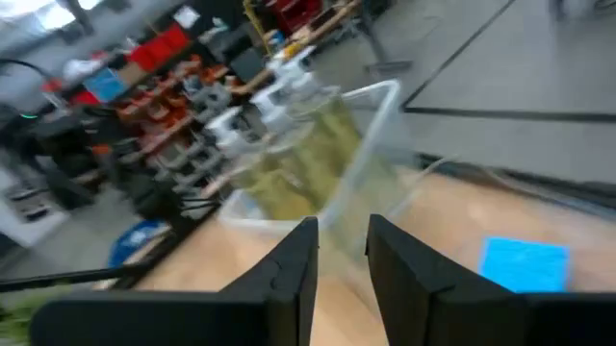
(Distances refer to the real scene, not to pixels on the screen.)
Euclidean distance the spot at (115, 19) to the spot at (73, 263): 323 centimeters
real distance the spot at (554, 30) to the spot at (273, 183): 267 centimeters
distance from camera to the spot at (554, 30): 212 centimeters
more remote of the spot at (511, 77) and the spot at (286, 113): the spot at (511, 77)
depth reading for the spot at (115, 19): 423 centimeters
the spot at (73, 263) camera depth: 351 centimeters
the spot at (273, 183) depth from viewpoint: 36 centimeters
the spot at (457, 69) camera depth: 246 centimeters
